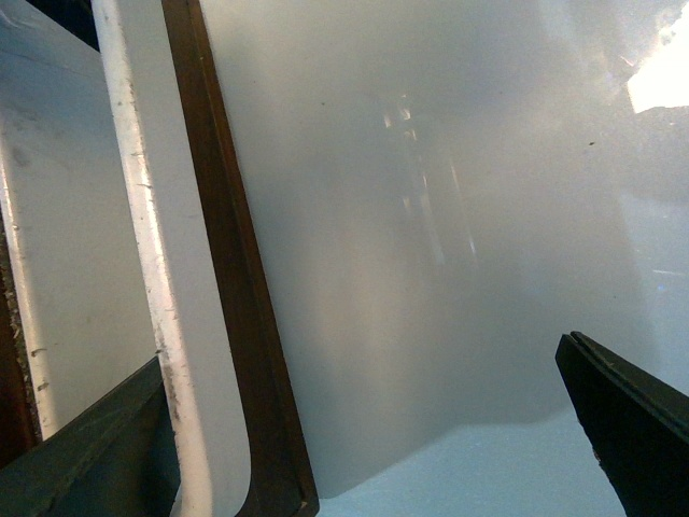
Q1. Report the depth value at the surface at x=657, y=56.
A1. 187 mm

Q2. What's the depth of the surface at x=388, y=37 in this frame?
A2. 244 mm

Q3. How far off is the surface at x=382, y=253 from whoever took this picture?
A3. 249 mm

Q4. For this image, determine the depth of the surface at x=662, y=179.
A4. 188 mm

